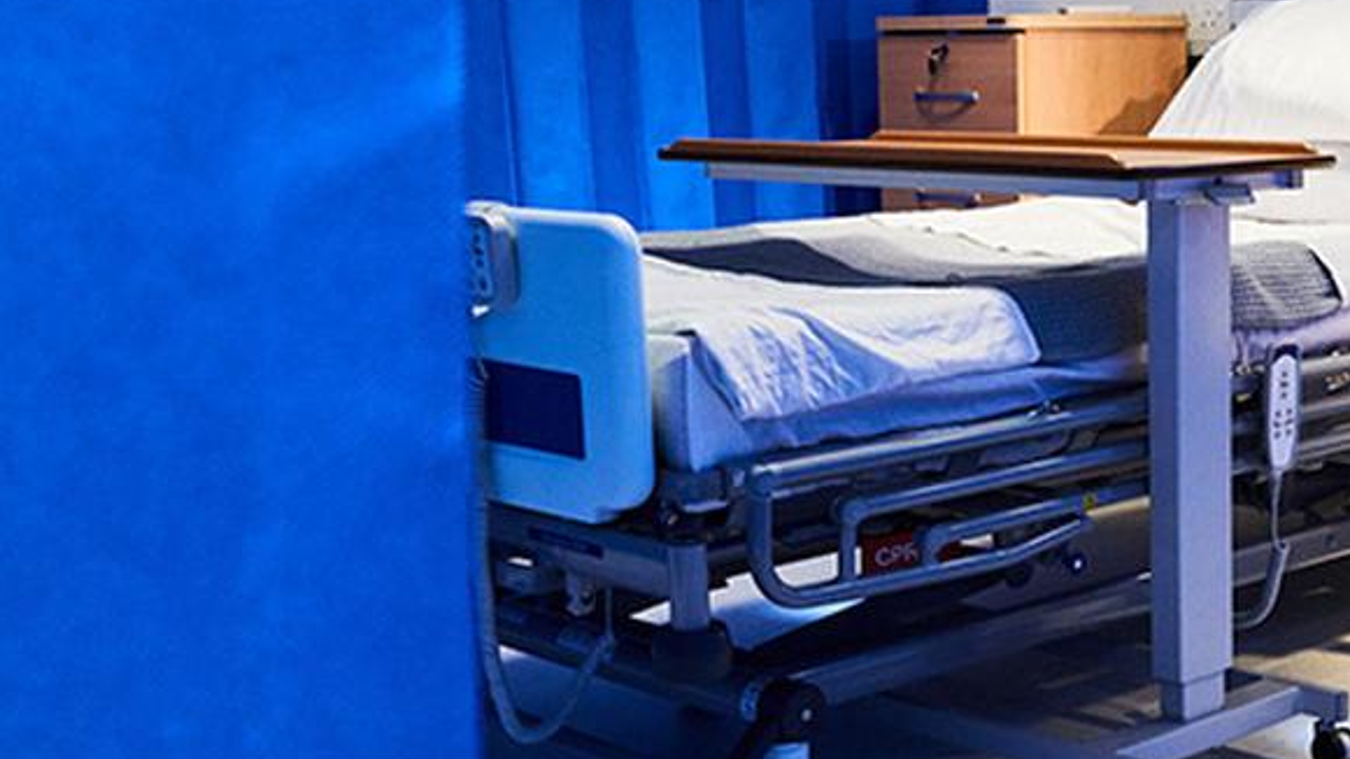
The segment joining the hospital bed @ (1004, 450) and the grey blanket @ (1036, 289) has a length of 23 cm.
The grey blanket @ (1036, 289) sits 469 cm from the camera.
